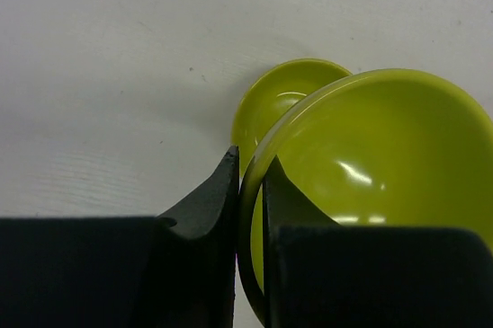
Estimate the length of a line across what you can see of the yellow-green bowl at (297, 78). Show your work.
Actual span ≈ 8.7 cm
Opposite edges: (232, 143), (322, 60)
Span in the image = √((322 − 232)² + (143 − 60)²) = 122 px
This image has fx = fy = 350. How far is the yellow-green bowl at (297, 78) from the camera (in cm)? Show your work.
Depth = focal length × actual span / span in the image = 350 × 8.7 / 122 = 25.0 cm
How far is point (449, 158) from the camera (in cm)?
15.1
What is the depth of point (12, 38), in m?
0.25
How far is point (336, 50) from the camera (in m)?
0.31
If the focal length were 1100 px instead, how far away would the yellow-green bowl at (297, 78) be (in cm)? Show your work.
Depth = focal length × actual span / span in the image = 1100 × 8.7 / 122 = 78.4 cm
